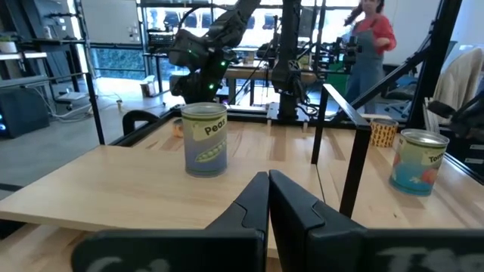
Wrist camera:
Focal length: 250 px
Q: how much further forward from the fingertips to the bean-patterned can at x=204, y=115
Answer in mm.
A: Projected onto the approach axis, the distance from the fingertips to the bean-patterned can at x=204, y=115 comes to 224 millimetres.
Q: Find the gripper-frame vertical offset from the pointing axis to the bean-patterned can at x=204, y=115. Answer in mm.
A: For the arm to point straight at the bean-patterned can at x=204, y=115, its up/down shift in the gripper's own frame is 28 millimetres down.
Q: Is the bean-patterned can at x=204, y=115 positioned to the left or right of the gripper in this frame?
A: The side of the gripper that the bean-patterned can at x=204, y=115 is on is the left.
